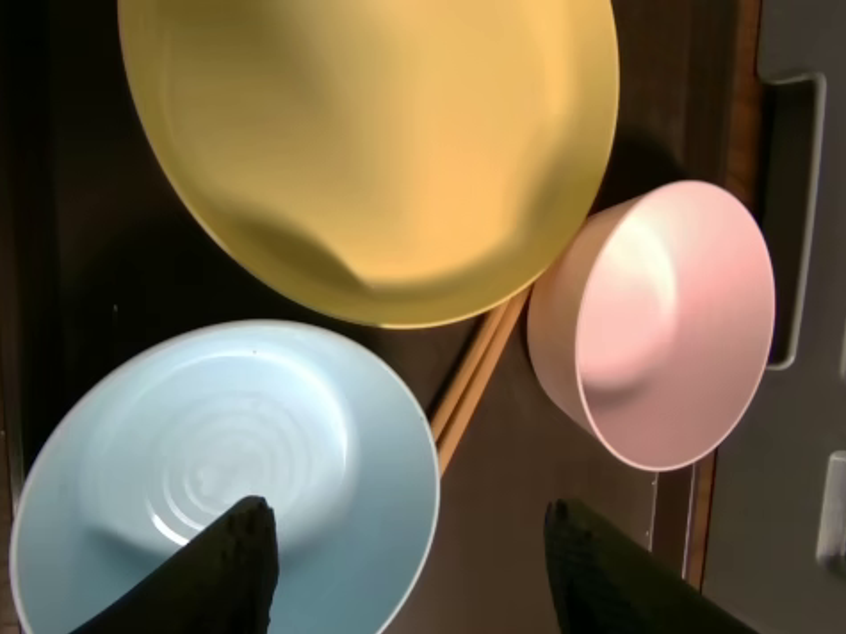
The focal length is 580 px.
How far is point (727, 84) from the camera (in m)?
0.297
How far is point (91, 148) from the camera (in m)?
0.175
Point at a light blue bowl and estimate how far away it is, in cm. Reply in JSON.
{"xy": [257, 408], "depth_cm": 20.4}
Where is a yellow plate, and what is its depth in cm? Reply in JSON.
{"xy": [380, 130], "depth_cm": 21.3}
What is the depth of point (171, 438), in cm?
19.3
